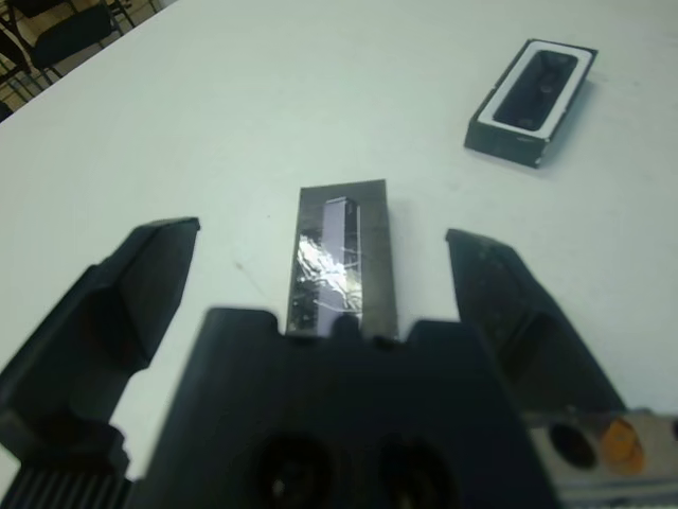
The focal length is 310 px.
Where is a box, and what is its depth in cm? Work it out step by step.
Location: (342, 265)
Opposite edges: (293, 259), (391, 259)
Apparent size = 391 - 293 = 98 px
Actual size ≈ 5.2 cm
Distance from the camera = focal length * actual size / apparent size = 310 * 5.2 / 98 = 16.4 cm
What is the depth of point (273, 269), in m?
0.202
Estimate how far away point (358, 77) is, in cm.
29.0
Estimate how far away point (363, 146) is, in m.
0.241
